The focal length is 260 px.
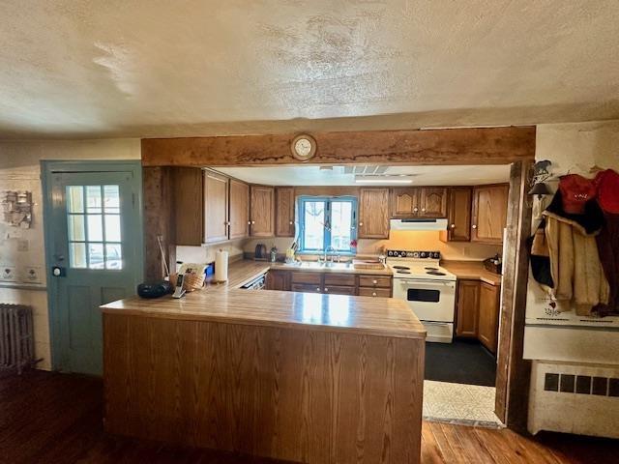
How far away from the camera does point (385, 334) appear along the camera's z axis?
1566 millimetres

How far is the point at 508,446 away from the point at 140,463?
2460 millimetres

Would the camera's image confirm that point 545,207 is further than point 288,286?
No

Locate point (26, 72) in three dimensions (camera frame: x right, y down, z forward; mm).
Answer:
(-1309, -736, 1206)

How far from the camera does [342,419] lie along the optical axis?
1627 mm

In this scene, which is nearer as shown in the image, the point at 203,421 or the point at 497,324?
the point at 203,421

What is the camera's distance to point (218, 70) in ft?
3.79

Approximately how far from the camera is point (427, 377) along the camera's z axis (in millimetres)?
2693

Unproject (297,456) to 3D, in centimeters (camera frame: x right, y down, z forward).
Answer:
(-8, 144, 167)

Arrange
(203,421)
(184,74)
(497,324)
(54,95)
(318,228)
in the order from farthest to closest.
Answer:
(318,228) > (497,324) > (203,421) > (54,95) > (184,74)

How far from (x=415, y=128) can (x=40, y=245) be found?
3.45 m

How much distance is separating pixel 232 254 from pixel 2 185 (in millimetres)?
2468

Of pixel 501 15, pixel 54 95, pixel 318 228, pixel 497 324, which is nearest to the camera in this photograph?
pixel 501 15

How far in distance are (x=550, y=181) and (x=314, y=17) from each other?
6.22 feet

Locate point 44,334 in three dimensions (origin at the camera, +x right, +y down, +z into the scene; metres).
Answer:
(-2.58, 1.00, 2.53)

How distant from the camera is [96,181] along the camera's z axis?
2.33 metres

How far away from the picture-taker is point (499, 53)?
100 cm

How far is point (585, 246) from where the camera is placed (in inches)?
65.4

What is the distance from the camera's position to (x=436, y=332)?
11.2 feet

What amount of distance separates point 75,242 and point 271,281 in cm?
219

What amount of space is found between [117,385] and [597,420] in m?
3.41

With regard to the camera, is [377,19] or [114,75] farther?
[114,75]

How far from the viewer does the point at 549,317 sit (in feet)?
5.97
